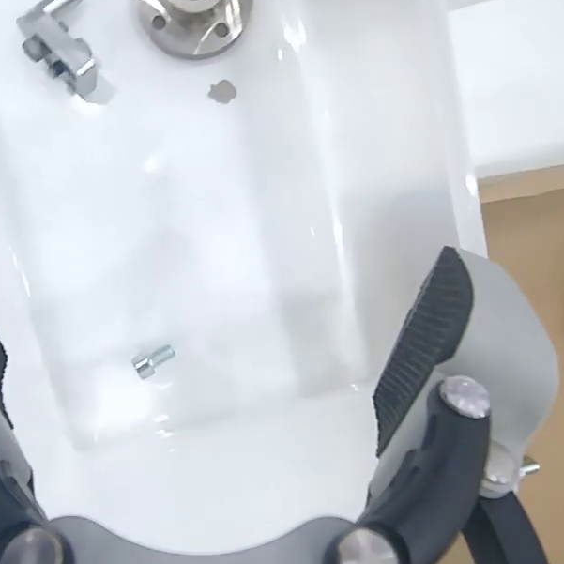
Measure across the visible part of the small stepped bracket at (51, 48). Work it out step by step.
Real span ≈ 2.9 cm
Edges: (25, 55), (85, 41)
Span in the image = sqrt((85 - 25)^2 + (55 - 41)^2) = 62 px
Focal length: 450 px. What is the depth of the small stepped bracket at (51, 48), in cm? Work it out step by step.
Depth = focal length * real span / span in the image = 450 * 2.9 / 62 = 21.0 cm
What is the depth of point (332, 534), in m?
0.060
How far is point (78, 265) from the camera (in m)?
0.242
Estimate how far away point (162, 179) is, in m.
0.238
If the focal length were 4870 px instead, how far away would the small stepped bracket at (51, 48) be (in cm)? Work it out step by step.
Depth = focal length * real span / span in the image = 4870 * 2.9 / 62 = 227.8 cm
